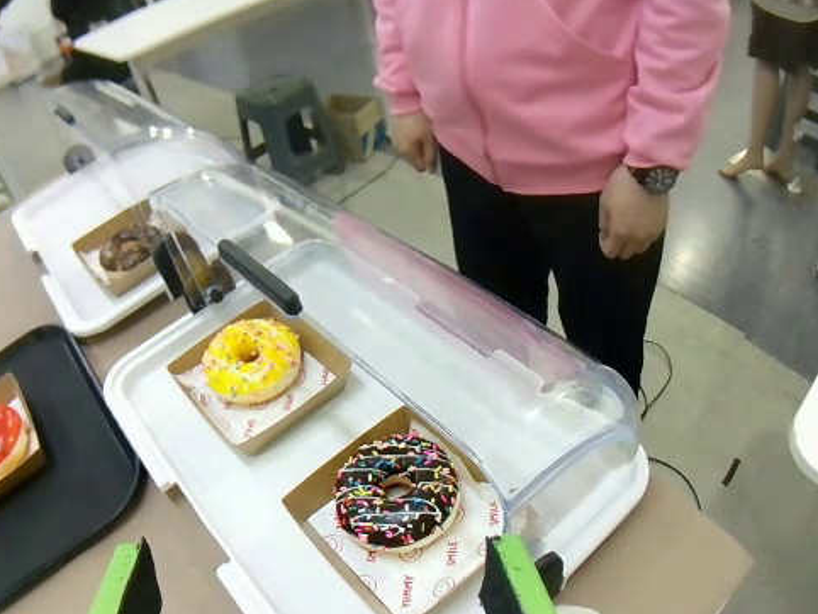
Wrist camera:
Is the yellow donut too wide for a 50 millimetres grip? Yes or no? Yes.
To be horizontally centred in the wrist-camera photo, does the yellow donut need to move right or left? right
